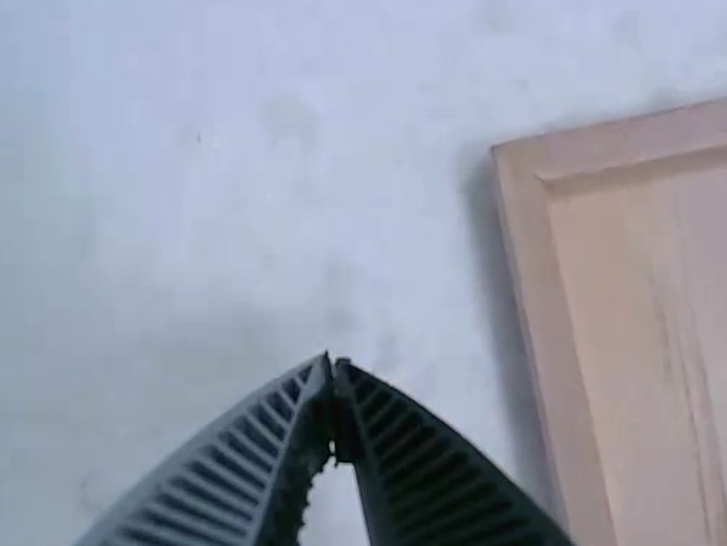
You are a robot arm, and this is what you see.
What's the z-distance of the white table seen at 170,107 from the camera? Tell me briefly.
From the viewpoint of this photo, the white table seen at 170,107 is 145 millimetres away.
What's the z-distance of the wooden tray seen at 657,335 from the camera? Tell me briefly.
From the viewpoint of this photo, the wooden tray seen at 657,335 is 137 millimetres away.
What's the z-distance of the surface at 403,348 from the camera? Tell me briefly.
From the viewpoint of this photo, the surface at 403,348 is 141 millimetres away.
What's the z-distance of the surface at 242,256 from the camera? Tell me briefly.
From the viewpoint of this photo, the surface at 242,256 is 144 millimetres away.
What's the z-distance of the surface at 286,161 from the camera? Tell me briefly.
From the viewpoint of this photo, the surface at 286,161 is 143 millimetres away.
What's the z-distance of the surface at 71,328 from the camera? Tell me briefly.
From the viewpoint of this photo, the surface at 71,328 is 146 millimetres away.
